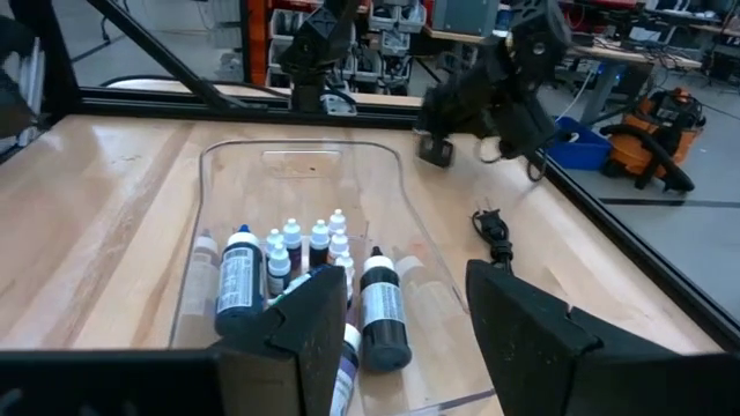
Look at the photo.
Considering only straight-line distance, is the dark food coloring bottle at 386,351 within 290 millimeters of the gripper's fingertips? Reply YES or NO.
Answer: YES
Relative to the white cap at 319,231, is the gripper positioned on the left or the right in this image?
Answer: right
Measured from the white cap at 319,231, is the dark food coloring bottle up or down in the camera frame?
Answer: down
